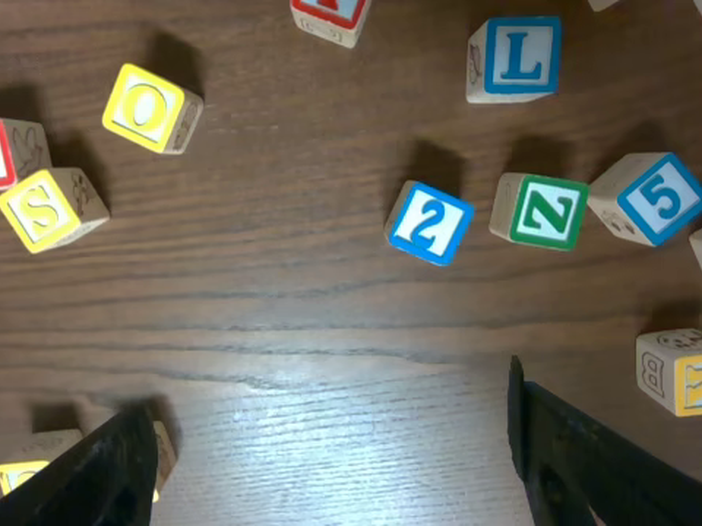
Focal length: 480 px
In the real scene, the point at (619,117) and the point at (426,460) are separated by two hundred three millimetres, point to point.
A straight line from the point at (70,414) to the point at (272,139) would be one hundred ninety-two millimetres long.
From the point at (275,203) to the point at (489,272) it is one hundred fourteen millimetres.
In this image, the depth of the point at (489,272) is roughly two hundred forty-eight millimetres.
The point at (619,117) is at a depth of two hundred thirty-four millimetres.
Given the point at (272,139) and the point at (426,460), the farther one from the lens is the point at (426,460).
